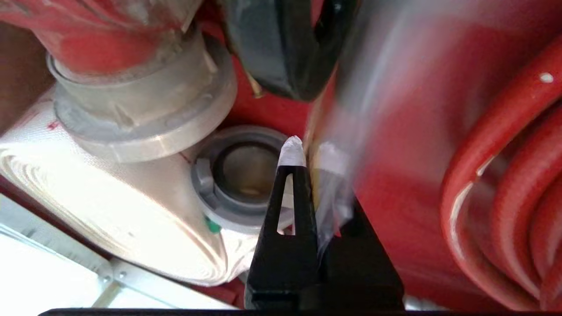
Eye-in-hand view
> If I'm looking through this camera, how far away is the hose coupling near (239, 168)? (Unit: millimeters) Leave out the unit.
260
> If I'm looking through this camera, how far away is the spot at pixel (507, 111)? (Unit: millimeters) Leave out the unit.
144
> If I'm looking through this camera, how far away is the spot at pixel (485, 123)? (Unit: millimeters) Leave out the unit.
157
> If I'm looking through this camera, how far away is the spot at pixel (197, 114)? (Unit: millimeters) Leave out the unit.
153
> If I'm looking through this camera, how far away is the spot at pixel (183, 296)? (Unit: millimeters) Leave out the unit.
378
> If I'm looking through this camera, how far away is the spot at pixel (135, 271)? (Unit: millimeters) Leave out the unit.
387
